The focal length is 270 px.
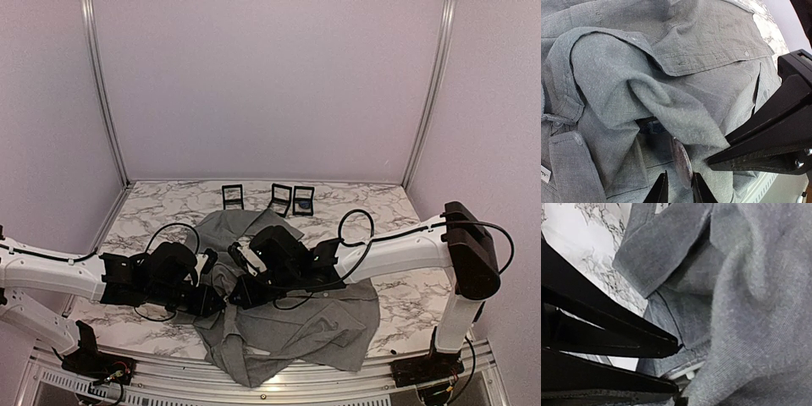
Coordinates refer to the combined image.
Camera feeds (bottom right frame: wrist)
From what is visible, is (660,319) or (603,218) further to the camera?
(603,218)

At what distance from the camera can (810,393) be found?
4.08 inches

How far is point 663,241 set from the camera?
18.4 cm

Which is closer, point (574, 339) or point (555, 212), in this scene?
point (574, 339)

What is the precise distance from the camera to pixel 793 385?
101 millimetres

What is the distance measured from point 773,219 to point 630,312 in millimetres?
66

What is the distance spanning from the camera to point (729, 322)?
0.078m

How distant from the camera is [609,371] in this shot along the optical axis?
9.5 centimetres

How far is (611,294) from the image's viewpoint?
25.4 cm

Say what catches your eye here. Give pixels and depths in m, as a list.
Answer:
- shirt [809,280]: 0.088 m

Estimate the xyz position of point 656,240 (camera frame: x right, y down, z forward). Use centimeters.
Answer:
(-1.4, -4.5, 18.7)

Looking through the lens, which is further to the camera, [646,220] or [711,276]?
[646,220]

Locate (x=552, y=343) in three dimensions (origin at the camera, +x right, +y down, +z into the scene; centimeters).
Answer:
(-6.2, 2.1, 12.7)

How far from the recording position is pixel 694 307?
0.608 ft

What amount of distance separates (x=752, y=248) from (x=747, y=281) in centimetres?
1.0

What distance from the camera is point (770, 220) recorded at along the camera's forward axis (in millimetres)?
79

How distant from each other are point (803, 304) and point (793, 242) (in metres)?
0.022

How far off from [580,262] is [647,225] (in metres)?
0.133
